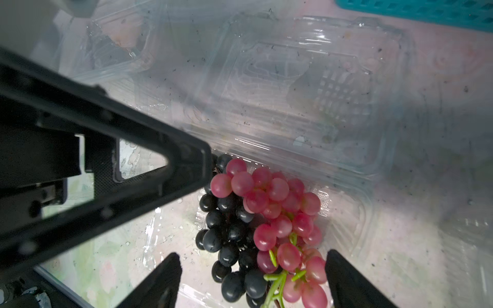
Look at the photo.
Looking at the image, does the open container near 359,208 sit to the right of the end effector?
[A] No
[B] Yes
[B]

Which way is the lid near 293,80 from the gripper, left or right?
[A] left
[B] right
[B]

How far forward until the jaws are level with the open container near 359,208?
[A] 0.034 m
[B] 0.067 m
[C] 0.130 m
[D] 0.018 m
[B]

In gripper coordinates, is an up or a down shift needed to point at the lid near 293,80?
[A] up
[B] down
[A]

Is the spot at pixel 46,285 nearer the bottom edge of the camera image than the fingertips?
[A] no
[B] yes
[B]

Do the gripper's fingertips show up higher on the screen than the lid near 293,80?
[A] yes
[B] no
[B]

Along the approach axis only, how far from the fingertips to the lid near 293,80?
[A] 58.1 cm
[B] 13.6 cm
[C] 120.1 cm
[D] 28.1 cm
[B]

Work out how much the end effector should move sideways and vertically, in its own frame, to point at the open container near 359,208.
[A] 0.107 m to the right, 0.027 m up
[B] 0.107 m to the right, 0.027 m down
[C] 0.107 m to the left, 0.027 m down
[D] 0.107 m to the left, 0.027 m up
[B]

